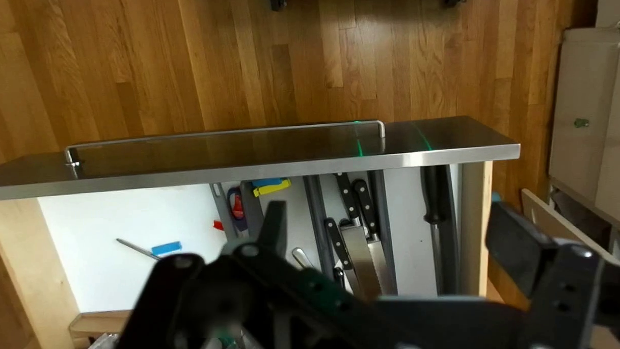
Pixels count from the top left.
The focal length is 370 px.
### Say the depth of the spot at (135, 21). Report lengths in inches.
49.4 inches

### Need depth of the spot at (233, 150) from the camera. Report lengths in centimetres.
53.5 centimetres

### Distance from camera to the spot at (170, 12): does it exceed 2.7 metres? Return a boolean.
false

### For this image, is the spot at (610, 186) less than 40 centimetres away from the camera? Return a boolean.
false

